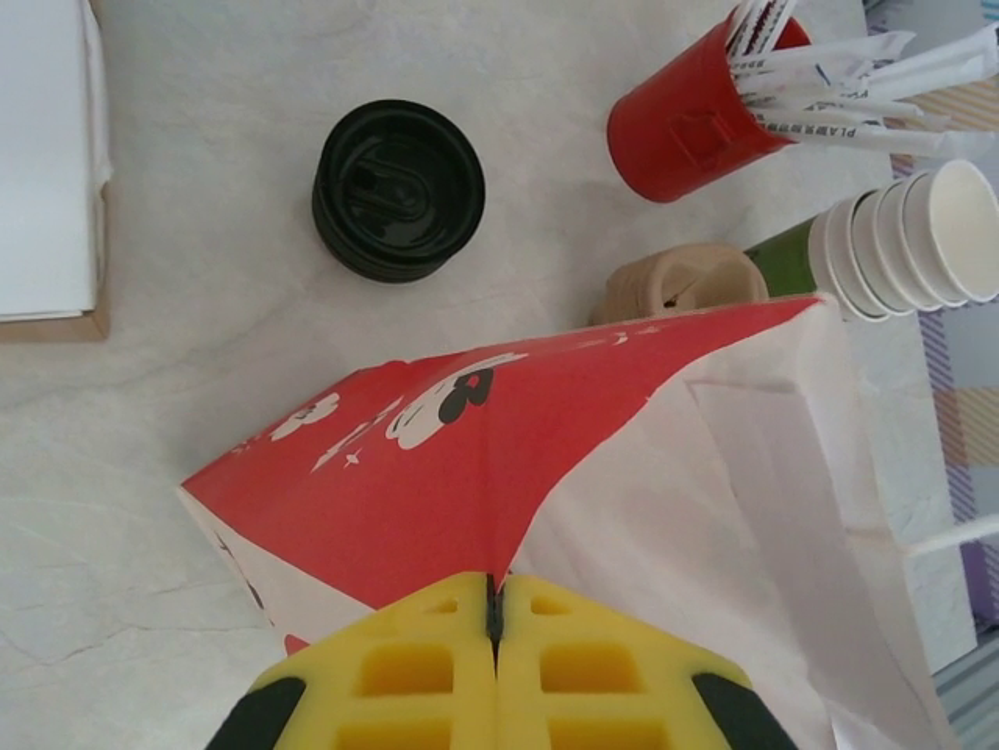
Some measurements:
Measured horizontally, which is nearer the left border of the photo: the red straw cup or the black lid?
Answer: the black lid
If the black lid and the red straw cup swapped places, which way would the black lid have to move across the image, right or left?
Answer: right
